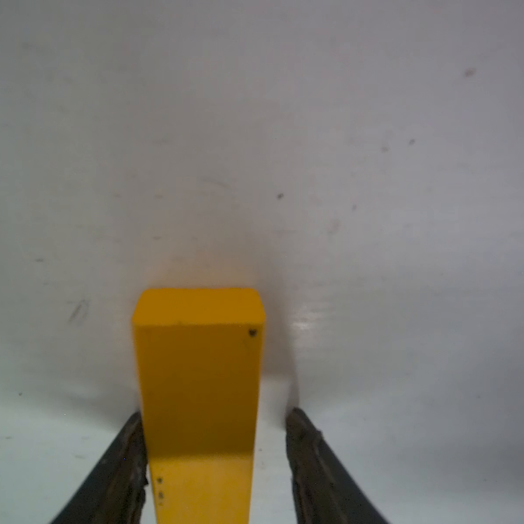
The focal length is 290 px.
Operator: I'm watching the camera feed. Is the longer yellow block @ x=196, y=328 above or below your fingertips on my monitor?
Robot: above
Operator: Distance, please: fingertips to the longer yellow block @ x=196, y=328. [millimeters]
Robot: roughly 48 mm
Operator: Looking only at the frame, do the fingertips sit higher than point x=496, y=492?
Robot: yes
